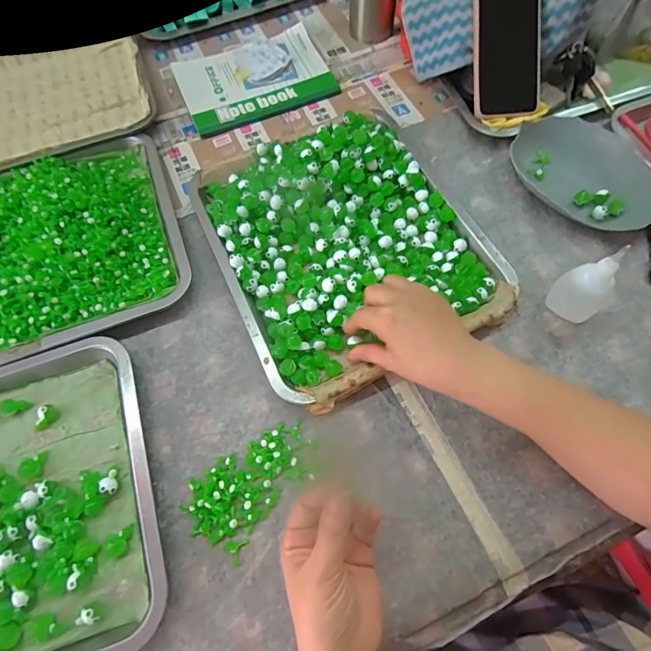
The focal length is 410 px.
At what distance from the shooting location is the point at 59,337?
1.307 feet

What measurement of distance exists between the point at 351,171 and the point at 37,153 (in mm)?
372

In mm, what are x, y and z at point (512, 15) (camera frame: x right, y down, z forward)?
(213, -352, 469)

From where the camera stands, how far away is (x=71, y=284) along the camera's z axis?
418 millimetres

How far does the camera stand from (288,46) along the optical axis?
22.36 inches

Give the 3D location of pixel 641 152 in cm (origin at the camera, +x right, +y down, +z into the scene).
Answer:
(35.3, -19.3, 45.9)

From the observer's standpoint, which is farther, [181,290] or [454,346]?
[181,290]

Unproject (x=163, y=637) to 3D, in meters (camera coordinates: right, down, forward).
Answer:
(-0.125, 0.239, 0.316)

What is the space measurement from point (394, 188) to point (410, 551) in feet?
1.172

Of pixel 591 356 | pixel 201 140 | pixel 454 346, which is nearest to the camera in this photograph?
pixel 454 346

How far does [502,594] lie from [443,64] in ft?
1.826

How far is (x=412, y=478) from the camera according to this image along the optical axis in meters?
0.356

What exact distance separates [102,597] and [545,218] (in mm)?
549

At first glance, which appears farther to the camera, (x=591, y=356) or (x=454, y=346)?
(x=591, y=356)

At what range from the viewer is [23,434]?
37.9 centimetres

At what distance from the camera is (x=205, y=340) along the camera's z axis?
415 mm

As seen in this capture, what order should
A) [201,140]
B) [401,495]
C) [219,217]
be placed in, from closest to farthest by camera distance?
[401,495] < [219,217] < [201,140]

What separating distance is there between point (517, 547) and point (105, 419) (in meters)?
0.375

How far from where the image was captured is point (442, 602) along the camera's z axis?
12.48 inches

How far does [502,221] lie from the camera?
1.495 feet

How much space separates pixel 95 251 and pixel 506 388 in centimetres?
41.1

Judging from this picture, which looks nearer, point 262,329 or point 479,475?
point 479,475

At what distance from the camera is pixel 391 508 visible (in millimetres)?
346
